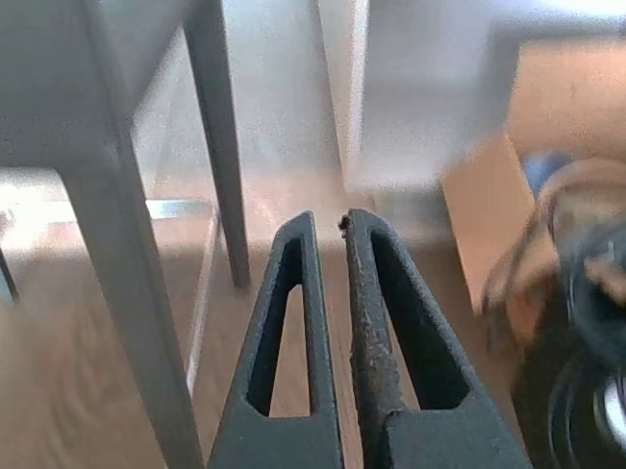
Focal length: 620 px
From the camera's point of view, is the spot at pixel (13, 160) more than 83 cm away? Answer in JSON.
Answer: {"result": false}
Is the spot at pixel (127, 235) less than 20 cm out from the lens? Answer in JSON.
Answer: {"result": false}
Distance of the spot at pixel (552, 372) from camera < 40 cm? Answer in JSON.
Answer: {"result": false}
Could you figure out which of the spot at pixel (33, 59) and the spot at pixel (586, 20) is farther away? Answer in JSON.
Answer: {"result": "spot at pixel (586, 20)"}
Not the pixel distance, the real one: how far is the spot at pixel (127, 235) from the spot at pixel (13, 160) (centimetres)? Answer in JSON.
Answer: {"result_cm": 8.1}
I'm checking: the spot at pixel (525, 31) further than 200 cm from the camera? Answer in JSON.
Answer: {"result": false}
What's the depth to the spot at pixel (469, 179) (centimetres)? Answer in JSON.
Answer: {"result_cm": 93.0}
